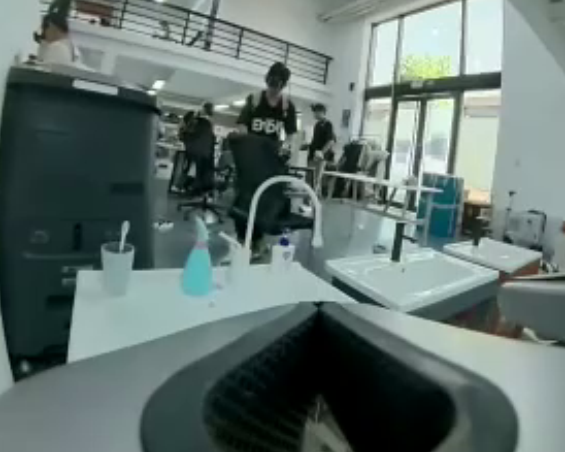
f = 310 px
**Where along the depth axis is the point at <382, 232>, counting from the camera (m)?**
3.94

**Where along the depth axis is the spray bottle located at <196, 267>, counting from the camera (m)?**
0.85

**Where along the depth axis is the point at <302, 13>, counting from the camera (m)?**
5.75

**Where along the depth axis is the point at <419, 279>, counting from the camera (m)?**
1.18

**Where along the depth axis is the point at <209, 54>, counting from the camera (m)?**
5.17

